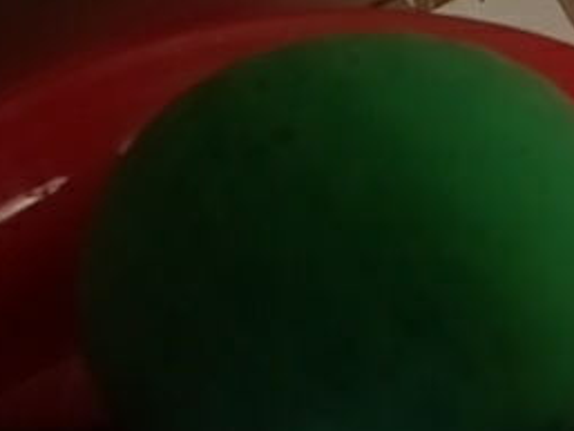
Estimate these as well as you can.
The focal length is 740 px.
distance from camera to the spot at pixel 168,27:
61 mm
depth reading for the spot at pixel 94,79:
58 mm
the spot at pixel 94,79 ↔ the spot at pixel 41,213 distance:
11 mm
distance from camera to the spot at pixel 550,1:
91 mm
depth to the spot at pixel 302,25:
61 mm
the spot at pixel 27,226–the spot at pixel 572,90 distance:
48 mm
